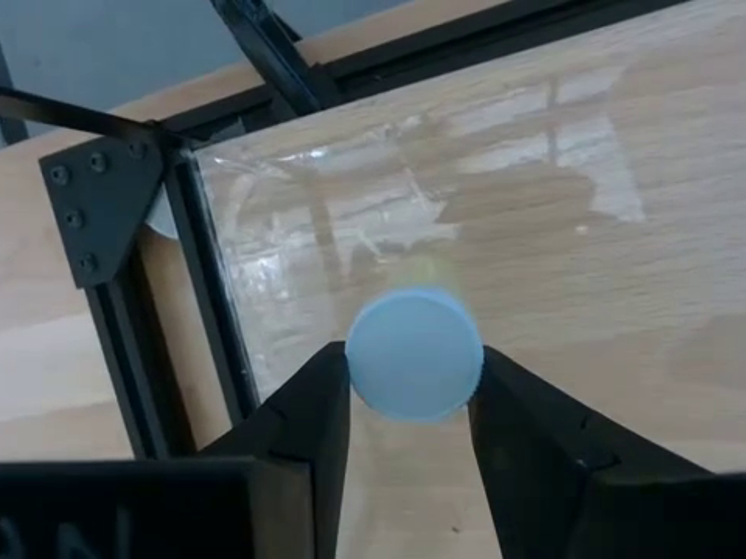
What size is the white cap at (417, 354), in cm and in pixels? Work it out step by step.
True size: about 2.5 cm
Edges: (347, 354), (482, 354)
Size in the image = 482 - 347 = 135 px
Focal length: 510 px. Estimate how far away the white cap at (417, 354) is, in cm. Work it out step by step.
Depth = focal length * true size / size in the image = 510 * 2.5 / 135 = 9.4 cm
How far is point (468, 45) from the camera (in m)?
0.176
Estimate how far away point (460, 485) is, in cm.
17.7
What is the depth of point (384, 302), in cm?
9.4
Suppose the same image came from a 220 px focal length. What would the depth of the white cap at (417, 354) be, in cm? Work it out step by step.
Depth = focal length * true size / size in the image = 220 * 2.5 / 135 = 4.1 cm
